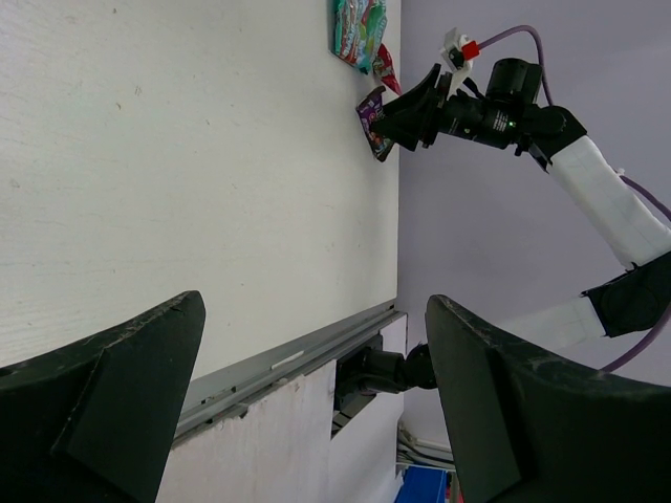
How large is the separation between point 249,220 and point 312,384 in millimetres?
230

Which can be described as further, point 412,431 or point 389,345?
point 412,431

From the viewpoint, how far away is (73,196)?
0.737 feet

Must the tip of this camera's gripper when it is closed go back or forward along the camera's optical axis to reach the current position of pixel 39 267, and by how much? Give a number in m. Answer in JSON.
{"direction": "forward", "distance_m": 0.060}

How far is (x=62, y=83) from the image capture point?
217mm

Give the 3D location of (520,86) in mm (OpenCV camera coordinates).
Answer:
(264, -232, 559)

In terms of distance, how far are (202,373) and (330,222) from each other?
10.80 inches

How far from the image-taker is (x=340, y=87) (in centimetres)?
55.6

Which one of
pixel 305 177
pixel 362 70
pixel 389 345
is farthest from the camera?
pixel 389 345

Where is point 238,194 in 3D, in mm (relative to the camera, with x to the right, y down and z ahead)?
(-78, -53, 360)

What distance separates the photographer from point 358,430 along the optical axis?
26.51 inches

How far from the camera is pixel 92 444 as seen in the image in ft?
0.27

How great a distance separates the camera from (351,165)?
602 mm

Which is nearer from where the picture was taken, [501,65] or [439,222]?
[501,65]

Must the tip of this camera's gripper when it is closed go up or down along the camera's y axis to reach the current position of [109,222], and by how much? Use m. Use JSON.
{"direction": "up", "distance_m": 0.036}

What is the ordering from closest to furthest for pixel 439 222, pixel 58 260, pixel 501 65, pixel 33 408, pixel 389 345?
1. pixel 33 408
2. pixel 58 260
3. pixel 501 65
4. pixel 389 345
5. pixel 439 222

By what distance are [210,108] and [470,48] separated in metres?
0.38

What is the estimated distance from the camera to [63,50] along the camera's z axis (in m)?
0.22

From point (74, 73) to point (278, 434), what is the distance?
362 mm

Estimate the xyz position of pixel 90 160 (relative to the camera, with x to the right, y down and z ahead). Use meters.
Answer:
(-0.135, -0.054, 0.233)

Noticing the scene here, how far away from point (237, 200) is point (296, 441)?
283 millimetres

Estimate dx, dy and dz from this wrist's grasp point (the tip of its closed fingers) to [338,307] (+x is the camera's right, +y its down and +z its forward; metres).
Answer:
(0.020, 0.055, 0.423)

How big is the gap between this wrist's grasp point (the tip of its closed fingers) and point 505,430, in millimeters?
82

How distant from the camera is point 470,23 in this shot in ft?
2.75

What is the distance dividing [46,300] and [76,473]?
16.9cm

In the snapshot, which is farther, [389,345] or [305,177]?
[389,345]

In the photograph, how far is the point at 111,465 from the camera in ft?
0.29
